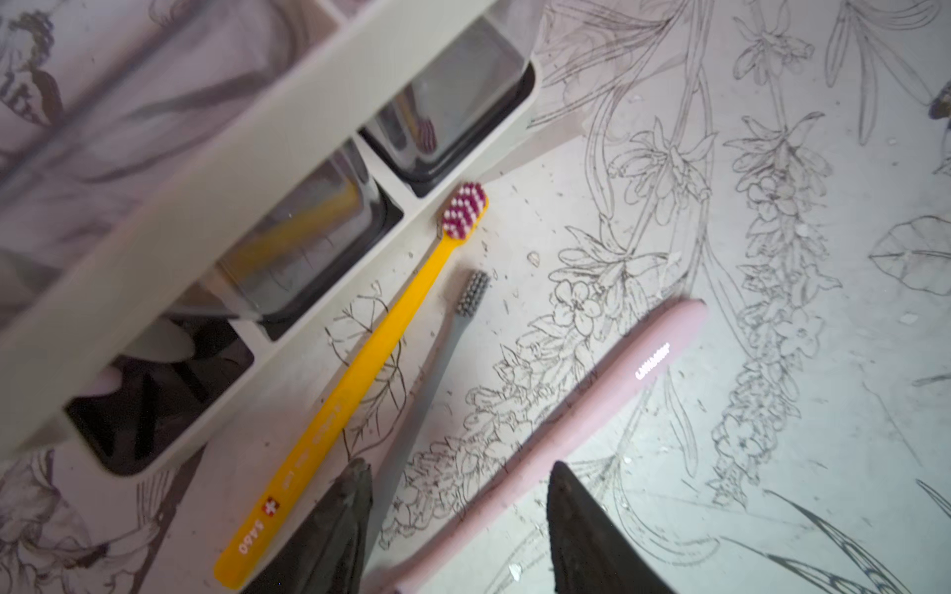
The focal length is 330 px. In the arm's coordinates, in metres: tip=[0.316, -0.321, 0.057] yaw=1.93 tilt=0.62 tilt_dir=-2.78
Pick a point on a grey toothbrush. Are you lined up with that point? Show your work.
Grey toothbrush: at (394, 463)
Where the gripper would land, going straight down: (460, 436)
Gap right in the picture ≈ -0.027 m
Gap up in the picture ≈ -0.009 m
Picture right, in the arm's axes = (cos(yaw), sin(yaw)) = (cos(1.93), sin(1.93)) = (-0.352, 0.936)
Picture up, in the arm's axes = (-sin(yaw), cos(yaw)) = (-0.936, -0.352)
Move = gap right × picture right + gap up × picture up = -0.027 × (-0.352, 0.936) + (-0.009) × (-0.936, -0.352) = (0.018, -0.022) m
Goal = tip + move = (0.316, -0.321) + (0.018, -0.022) = (0.334, -0.343) m
Distance to move = √(0.018² + (-0.022)²) = 0.028 m
Lined up (within 0.02 m)? 0.028 ≥ 0.02, so no
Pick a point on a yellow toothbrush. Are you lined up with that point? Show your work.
Yellow toothbrush: at (467, 207)
Where the gripper would land, going straight down: (460, 436)
Gap right in the picture ≈ 0.003 m
Gap up in the picture ≈ 0.088 m
Picture right, in the arm's axes = (cos(yaw), sin(yaw)) = (cos(1.93), sin(1.93)) = (-0.352, 0.936)
Picture up, in the arm's axes = (-sin(yaw), cos(yaw)) = (-0.936, -0.352)
Move = gap right × picture right + gap up × picture up = 0.003 × (-0.352, 0.936) + 0.088 × (-0.936, -0.352) = (-0.083, -0.028) m
Goal = tip + move = (0.316, -0.321) + (-0.083, -0.028) = (0.233, -0.349) m
Distance to move = √((-0.083)² + (-0.028)²) = 0.088 m
Lined up (within 0.02 m)? 0.088 ≥ 0.02, so no
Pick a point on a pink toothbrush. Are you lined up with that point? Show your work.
Pink toothbrush: at (668, 332)
Where the gripper would land, going straight down: (460, 436)
Gap right in the picture ≈ 0.088 m
Gap up in the picture ≈ 0.040 m
Picture right, in the arm's axes = (cos(yaw), sin(yaw)) = (cos(1.93), sin(1.93)) = (-0.352, 0.936)
Picture up, in the arm's axes = (-sin(yaw), cos(yaw)) = (-0.936, -0.352)
Move = gap right × picture right + gap up × picture up = 0.088 × (-0.352, 0.936) + 0.040 × (-0.936, -0.352) = (-0.068, 0.068) m
Goal = tip + move = (0.316, -0.321) + (-0.068, 0.068) = (0.248, -0.253) m
Distance to move = √((-0.068)² + 0.068²) = 0.096 m
Lined up (within 0.02 m)? 0.096 ≥ 0.02, so no
